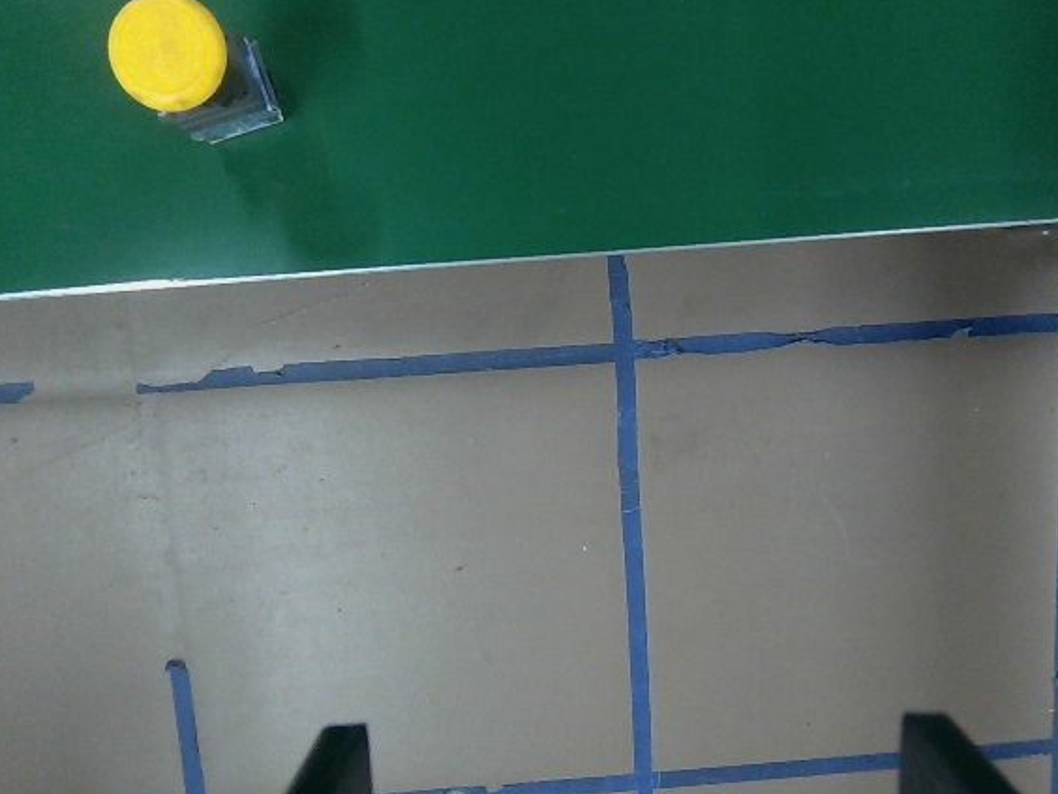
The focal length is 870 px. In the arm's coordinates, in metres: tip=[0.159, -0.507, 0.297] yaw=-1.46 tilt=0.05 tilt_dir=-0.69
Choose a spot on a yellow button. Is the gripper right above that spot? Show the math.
Yellow button: at (167, 45)
Spot straight below the gripper: (567, 489)
Offset right in the image: about -0.142 m
Offset up in the image: about 0.182 m
Image right, in the arm's axes = (cos(yaw), sin(yaw)) = (cos(-1.46), sin(-1.46)) = (0.111, -0.994)
Image up, in the arm's axes = (-sin(yaw), cos(yaw)) = (0.994, 0.111)
Move = offset right * image right + offset up * image up = -0.142 * (0.111, -0.994) + 0.182 * (0.994, 0.111) = (0.165, 0.161) m
New position = tip + move = (0.159, -0.507) + (0.165, 0.161) = (0.324, -0.346) m
Distance to move = sqrt(0.165^2 + 0.161^2) = 0.231 m
Lined up (within 0.02 m)? 0.231 >= 0.02, so no
